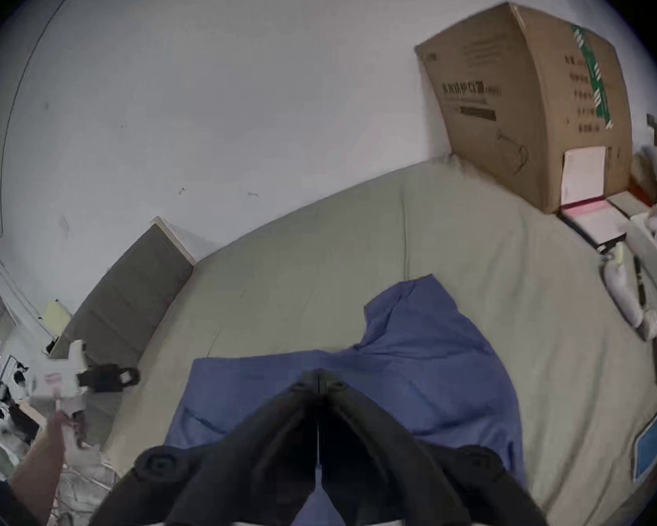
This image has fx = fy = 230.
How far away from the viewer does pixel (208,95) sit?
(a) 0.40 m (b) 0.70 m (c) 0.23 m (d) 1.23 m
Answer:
b
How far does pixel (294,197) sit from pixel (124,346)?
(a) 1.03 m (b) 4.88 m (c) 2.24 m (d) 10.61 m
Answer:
a
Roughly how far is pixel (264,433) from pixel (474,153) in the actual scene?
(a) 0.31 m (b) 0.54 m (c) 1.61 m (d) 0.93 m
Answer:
d
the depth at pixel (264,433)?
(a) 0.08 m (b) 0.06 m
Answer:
b
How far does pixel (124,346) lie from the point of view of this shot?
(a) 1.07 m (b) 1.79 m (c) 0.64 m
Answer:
c
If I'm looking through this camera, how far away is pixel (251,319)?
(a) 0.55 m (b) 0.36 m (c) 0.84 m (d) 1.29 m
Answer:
a
